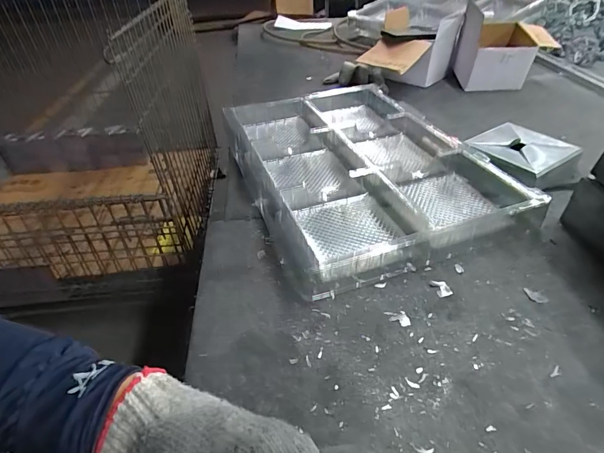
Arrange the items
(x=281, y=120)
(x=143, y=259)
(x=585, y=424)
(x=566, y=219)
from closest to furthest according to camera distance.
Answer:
(x=585, y=424)
(x=566, y=219)
(x=281, y=120)
(x=143, y=259)

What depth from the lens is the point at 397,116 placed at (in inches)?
26.31

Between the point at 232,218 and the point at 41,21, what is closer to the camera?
the point at 232,218

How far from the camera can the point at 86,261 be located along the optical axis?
3.902 feet

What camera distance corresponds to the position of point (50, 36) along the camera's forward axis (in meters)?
1.822

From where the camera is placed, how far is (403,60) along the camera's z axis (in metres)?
0.783

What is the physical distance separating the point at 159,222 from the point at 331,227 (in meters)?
0.759

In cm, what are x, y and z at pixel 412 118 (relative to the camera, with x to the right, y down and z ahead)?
(19.6, -19.2, 66.3)

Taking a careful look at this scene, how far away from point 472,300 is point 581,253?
0.165 m

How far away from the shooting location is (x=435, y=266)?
1.452 ft

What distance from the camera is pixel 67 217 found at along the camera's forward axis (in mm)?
1087

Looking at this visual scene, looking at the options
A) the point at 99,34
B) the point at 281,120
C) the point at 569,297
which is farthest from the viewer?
the point at 99,34

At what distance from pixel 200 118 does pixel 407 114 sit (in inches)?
55.71

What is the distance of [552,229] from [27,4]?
91.77 inches

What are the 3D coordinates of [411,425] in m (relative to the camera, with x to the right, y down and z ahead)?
(0.091, 0.164, 0.309)

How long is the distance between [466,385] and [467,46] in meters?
0.792

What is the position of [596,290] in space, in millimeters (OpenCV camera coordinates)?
(322, 70, 407)

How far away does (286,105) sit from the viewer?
0.739 meters

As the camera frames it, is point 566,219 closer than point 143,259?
Yes

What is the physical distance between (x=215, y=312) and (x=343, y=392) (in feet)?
0.533

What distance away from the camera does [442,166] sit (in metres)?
0.581

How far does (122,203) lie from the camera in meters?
1.053

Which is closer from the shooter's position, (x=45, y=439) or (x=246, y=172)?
(x=45, y=439)
